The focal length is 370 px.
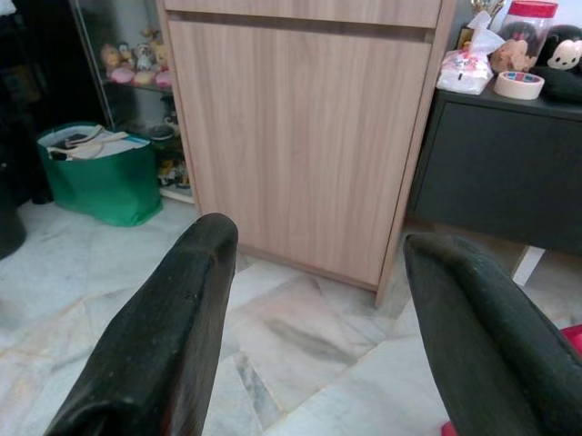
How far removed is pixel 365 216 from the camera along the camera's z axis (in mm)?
869

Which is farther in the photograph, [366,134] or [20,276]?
[20,276]

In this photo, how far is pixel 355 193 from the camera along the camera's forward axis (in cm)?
84.1

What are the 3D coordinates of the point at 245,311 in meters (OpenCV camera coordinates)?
(-0.130, 0.253, 1.008)

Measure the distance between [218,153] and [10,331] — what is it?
0.704m

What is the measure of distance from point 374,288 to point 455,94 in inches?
20.33

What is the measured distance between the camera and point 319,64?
70.3cm

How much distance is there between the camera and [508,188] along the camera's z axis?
864 mm

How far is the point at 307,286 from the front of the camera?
108.7 cm

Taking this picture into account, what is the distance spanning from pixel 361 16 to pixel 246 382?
0.791 metres

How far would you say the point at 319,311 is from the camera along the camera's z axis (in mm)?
1015

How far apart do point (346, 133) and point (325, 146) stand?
0.058 meters

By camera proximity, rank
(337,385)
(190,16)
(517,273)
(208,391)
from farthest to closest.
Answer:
1. (517,273)
2. (337,385)
3. (190,16)
4. (208,391)

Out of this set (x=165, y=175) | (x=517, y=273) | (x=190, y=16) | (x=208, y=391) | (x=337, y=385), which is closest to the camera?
(x=208, y=391)

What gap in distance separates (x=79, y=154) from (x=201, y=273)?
1.344 meters

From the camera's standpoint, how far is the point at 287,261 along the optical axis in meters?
1.072

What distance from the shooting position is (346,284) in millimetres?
1095

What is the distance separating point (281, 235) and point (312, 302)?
210 mm

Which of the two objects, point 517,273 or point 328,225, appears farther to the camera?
point 517,273

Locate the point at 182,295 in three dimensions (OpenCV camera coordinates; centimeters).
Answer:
(-1.9, 1.3, 6.4)

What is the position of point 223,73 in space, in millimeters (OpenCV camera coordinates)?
(-151, -313, 791)

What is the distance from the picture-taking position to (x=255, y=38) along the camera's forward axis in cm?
71.9

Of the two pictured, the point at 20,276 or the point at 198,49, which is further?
the point at 20,276
